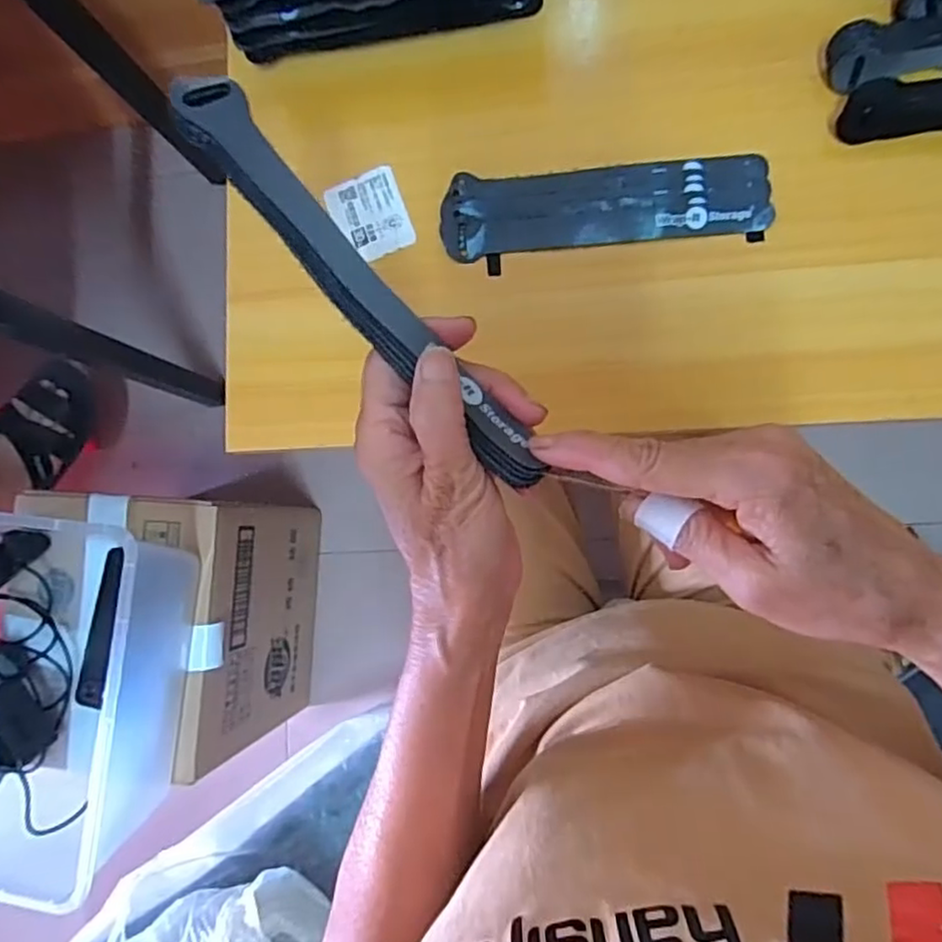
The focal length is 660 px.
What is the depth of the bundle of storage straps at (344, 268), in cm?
25.3
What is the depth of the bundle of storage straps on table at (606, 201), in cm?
41.4
